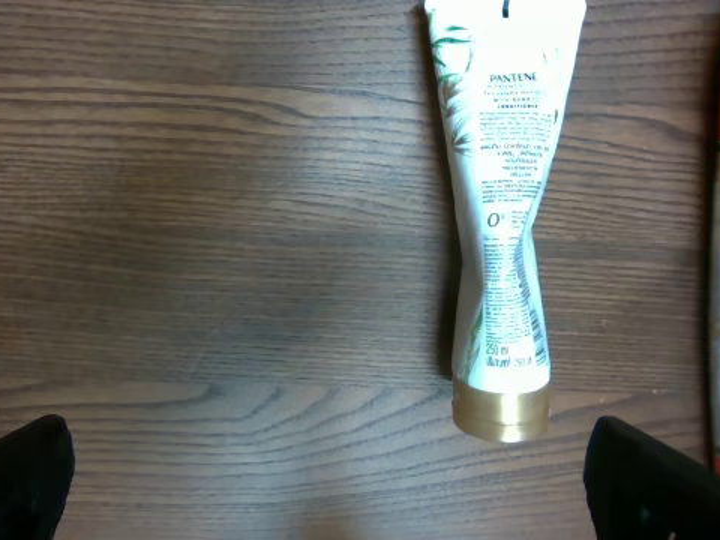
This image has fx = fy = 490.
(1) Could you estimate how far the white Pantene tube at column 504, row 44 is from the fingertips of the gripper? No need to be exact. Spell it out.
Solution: twenty centimetres
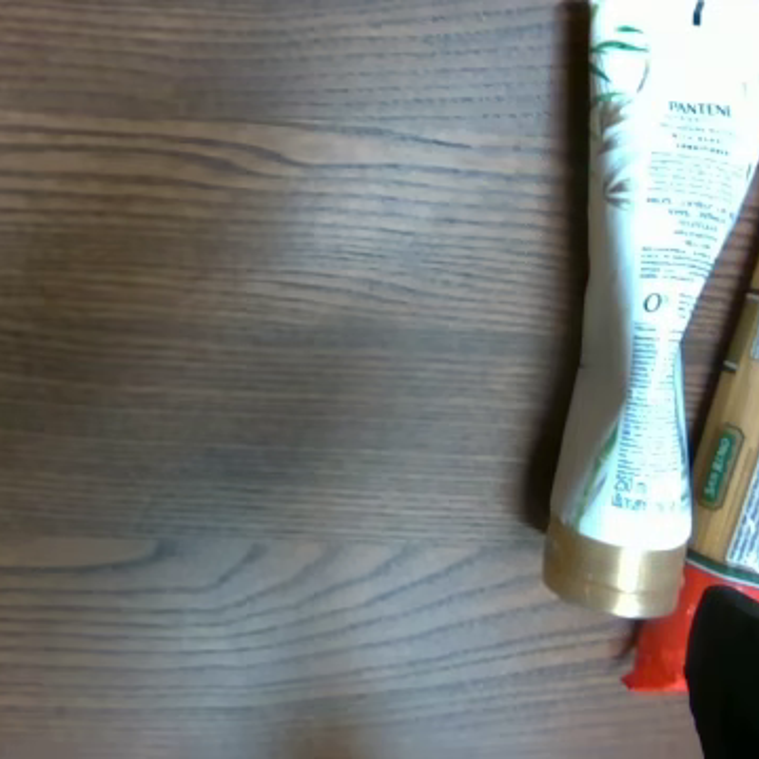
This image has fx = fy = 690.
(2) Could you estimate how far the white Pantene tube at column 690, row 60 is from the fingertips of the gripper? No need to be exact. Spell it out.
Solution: twenty-two centimetres
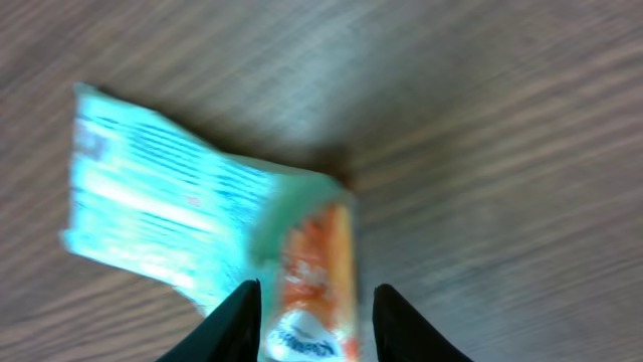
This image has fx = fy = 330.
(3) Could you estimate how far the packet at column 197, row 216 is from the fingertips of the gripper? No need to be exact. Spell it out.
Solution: nine centimetres
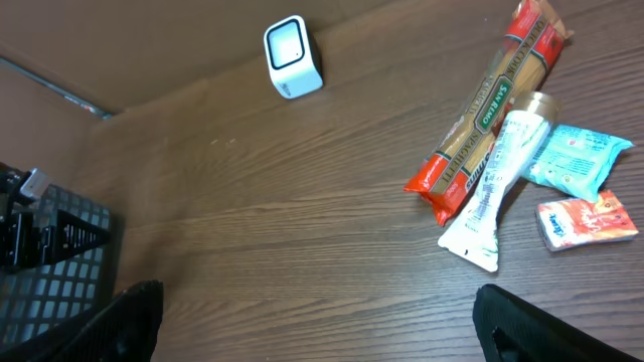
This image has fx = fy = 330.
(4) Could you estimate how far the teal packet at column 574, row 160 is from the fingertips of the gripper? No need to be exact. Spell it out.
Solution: forty centimetres
